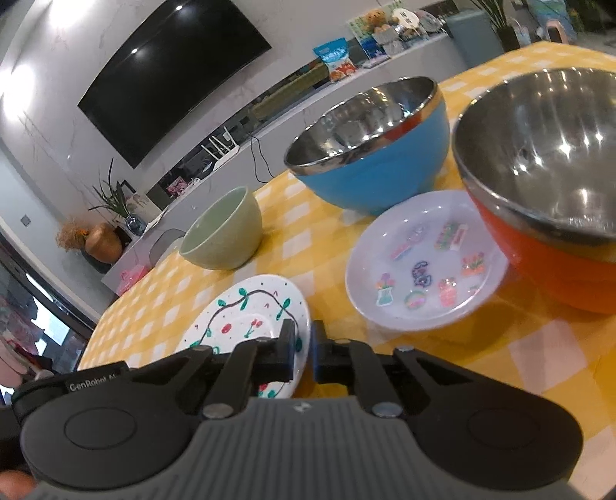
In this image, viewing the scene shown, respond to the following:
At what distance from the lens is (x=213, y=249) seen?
252 millimetres

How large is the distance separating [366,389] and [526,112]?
13.9 cm

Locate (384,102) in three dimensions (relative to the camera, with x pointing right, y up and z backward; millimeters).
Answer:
(66, 129, -206)

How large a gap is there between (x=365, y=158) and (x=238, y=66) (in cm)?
159.5

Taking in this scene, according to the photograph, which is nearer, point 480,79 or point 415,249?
point 415,249

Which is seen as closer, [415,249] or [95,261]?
[415,249]

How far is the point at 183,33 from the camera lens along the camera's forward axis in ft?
3.72

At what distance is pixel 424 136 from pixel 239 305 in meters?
0.16

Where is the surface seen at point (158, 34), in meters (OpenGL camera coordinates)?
(-0.838, 1.287, -1.110)

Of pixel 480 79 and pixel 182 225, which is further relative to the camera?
pixel 182 225

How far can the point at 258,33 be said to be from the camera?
3.889 feet

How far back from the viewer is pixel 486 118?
102 mm

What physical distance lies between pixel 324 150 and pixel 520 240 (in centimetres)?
18.6

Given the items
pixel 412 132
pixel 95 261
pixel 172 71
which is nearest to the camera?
pixel 412 132

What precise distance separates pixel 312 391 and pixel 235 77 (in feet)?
5.80

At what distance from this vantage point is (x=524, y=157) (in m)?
0.10

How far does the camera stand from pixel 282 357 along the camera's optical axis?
9.2cm

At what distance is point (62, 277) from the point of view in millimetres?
1888

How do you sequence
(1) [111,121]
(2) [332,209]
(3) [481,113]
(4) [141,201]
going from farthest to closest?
(4) [141,201] → (1) [111,121] → (2) [332,209] → (3) [481,113]

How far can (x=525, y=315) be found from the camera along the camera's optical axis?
0.10 meters

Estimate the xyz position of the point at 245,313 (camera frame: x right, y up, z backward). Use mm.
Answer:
(-41, -37, -192)

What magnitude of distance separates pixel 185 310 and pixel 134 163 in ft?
5.99

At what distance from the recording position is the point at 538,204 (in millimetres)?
92
